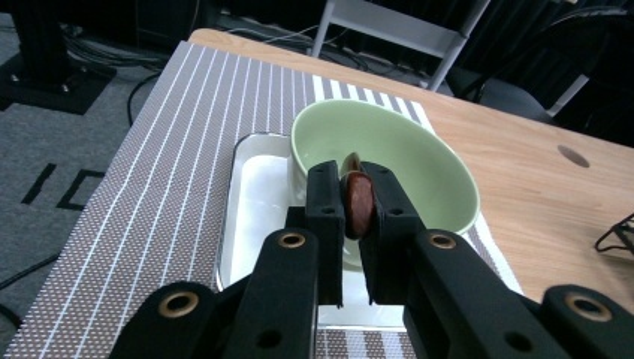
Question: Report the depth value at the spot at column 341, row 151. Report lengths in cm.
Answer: ~25.2 cm

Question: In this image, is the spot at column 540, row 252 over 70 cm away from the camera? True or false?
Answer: False

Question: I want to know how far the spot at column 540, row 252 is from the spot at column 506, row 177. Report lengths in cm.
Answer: ~10.5 cm

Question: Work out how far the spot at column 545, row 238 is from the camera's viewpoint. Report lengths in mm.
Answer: ~308 mm

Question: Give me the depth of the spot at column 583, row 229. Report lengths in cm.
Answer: ~33.9 cm

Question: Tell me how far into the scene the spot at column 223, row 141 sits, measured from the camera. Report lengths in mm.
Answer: ~265 mm

